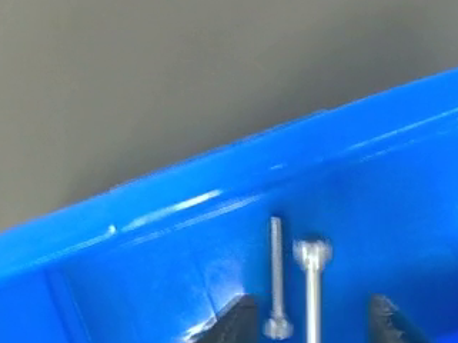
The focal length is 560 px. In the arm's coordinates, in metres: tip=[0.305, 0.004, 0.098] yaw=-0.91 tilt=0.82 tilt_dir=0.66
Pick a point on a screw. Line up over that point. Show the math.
Screw: at (314, 253)
Spot straight below the gripper: (312, 274)
Error right in the picture ≈ 0.000 m
Error up in the picture ≈ 0.009 m
Picture right, in the arm's axes = (cos(yaw), sin(yaw)) = (cos(-0.91), sin(-0.91)) = (0.614, -0.790)
Picture up, in the arm's axes = (-sin(yaw), cos(yaw)) = (0.790, 0.614)
Move = error right × picture right + error up × picture up = 0.000 × (0.614, -0.790) + 0.009 × (0.790, 0.614) = (0.007, 0.006) m
New position = tip + move = (0.305, 0.004) + (0.007, 0.006) = (0.312, 0.010) m
Length of the move = √(0.007² + 0.006²) = 0.009 m
Lined up already (within 0.02 m)? 0.009 < 0.02, so yes
